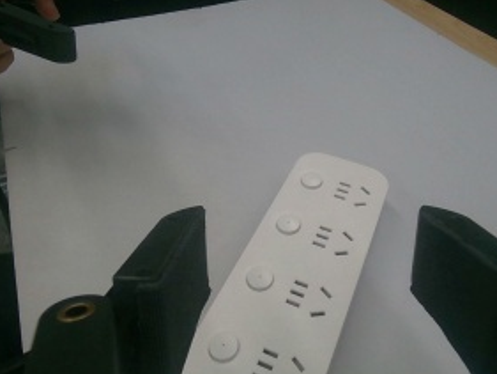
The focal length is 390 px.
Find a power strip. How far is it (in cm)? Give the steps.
Location: (269, 328)
Edge pixels: (230, 276), (339, 335)
Span in the image = √((339 - 230)² + (335 - 276)²) = 124 px
Real span ≈ 6.7 cm
Distance from the camera = focal length · real span / span in the image = 390 · 6.7 / 124 = 21.1 cm
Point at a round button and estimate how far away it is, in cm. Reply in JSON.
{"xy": [225, 342], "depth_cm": 19.1}
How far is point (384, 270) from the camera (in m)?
0.261
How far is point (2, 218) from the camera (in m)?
1.175
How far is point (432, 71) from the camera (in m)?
0.435
